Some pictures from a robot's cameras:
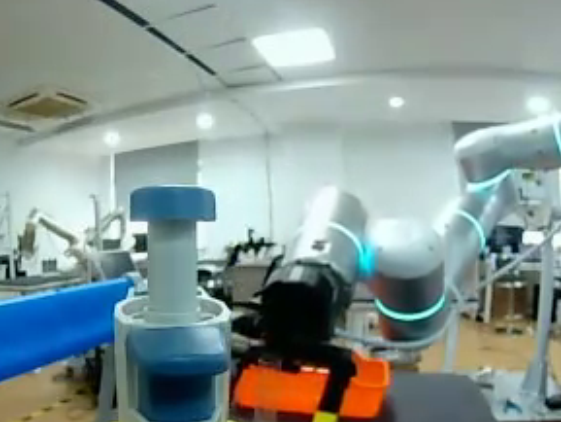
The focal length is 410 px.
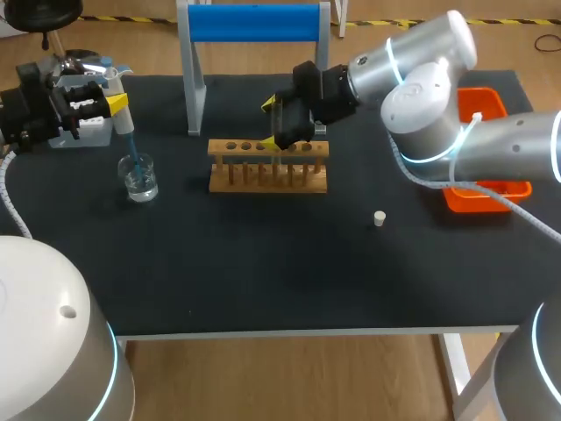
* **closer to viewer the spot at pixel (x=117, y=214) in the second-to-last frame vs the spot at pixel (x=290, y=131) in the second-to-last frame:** the spot at pixel (x=117, y=214) in the second-to-last frame
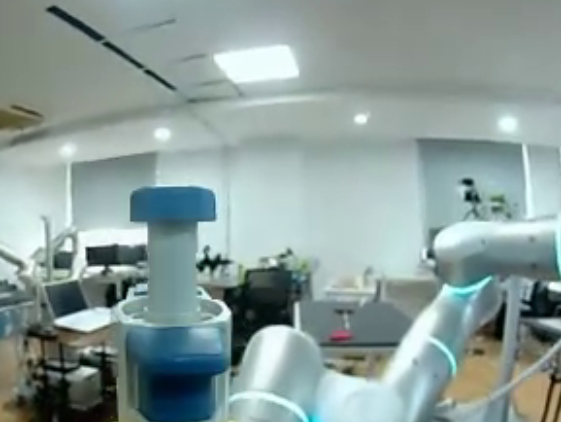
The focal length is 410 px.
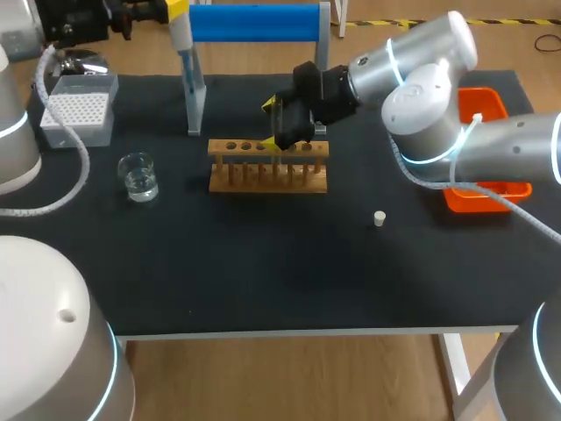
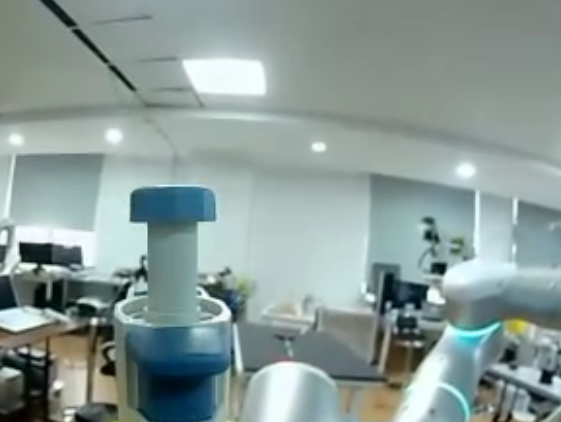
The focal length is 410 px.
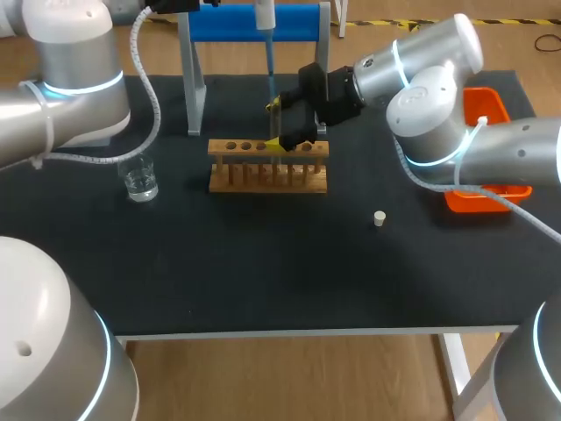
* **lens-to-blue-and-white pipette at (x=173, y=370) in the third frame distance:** 0.07 m
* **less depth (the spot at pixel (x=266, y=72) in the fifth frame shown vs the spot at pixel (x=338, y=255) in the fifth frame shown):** the spot at pixel (x=266, y=72) in the fifth frame shown
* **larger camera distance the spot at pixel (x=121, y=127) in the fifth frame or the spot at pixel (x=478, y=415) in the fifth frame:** the spot at pixel (x=121, y=127) in the fifth frame
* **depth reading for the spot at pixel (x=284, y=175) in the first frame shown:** 5.81 m
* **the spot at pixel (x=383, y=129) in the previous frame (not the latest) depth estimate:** 3.91 m
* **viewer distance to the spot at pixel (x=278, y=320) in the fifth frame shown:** 3.59 m
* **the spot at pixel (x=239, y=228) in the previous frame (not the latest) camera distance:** 5.40 m
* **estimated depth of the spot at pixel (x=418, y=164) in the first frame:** 5.45 m
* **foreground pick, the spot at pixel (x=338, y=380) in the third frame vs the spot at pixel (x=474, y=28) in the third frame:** the spot at pixel (x=338, y=380) in the third frame
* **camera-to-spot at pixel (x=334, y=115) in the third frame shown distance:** 4.59 m
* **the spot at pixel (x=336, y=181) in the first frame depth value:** 5.64 m
